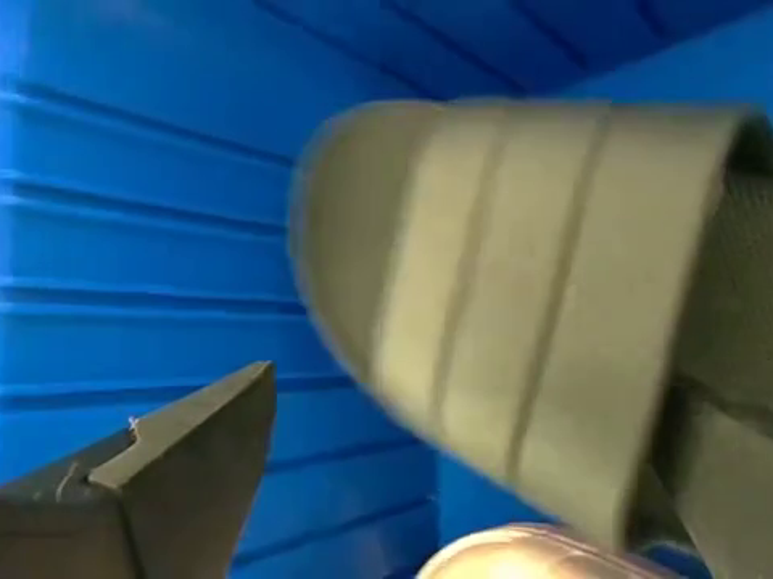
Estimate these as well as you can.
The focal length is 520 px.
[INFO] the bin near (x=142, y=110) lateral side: left
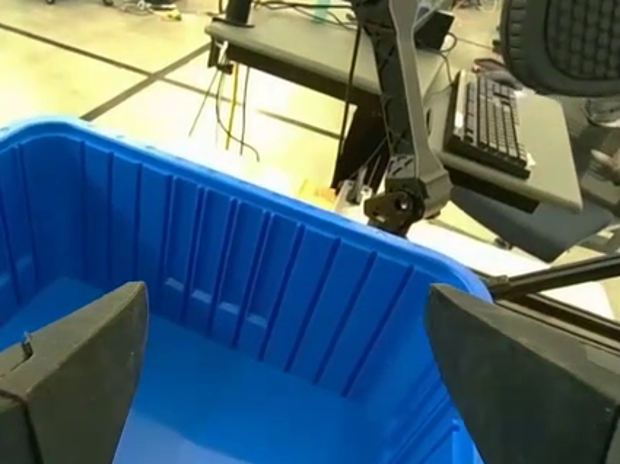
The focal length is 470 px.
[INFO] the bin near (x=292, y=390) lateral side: right
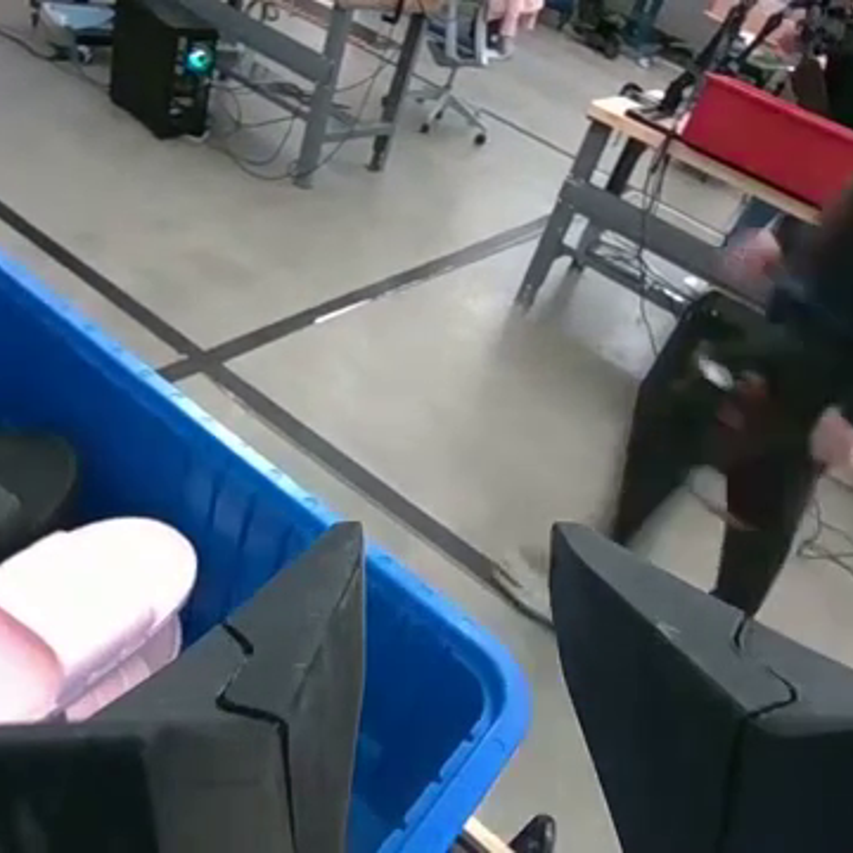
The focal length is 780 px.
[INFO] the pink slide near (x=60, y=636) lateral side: left
